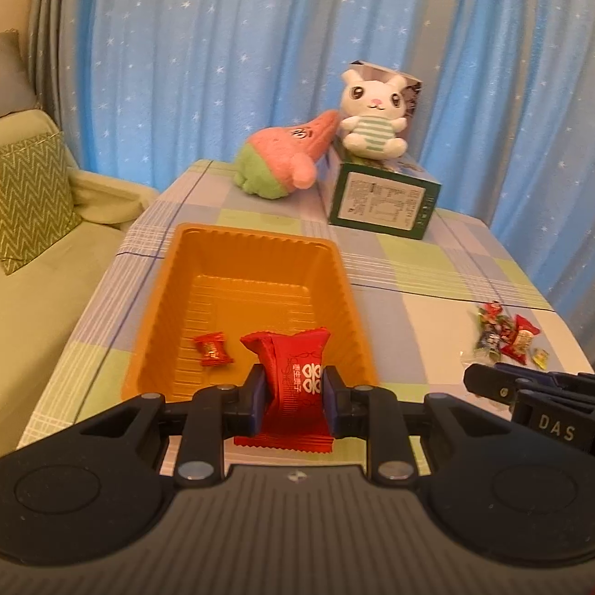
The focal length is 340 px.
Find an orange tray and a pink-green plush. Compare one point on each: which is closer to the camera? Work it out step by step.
Orange tray: pixel (235, 282), depth ≈ 46.3 cm
Pink-green plush: pixel (276, 162), depth ≈ 62.5 cm
Depths: 46.3 < 62.5
Answer: orange tray
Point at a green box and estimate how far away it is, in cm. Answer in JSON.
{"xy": [382, 197], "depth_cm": 61.5}
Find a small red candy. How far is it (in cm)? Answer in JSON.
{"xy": [209, 343], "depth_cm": 34.7}
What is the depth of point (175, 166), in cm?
111.6
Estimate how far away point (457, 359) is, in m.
0.425
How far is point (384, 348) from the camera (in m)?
0.422
